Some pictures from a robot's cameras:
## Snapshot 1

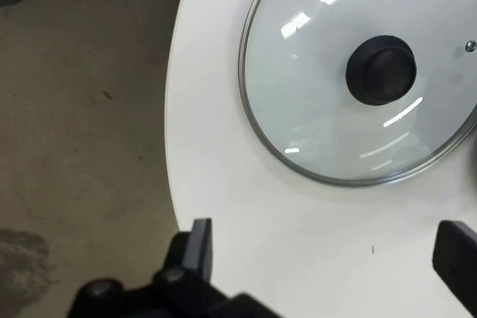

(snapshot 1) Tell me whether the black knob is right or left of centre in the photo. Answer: Right.
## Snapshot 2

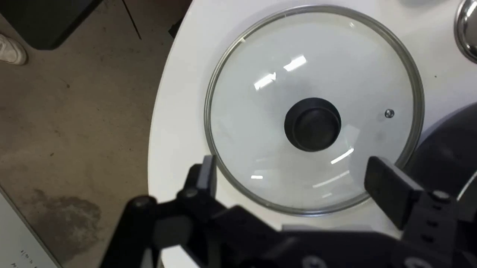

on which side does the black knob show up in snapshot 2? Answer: Right.
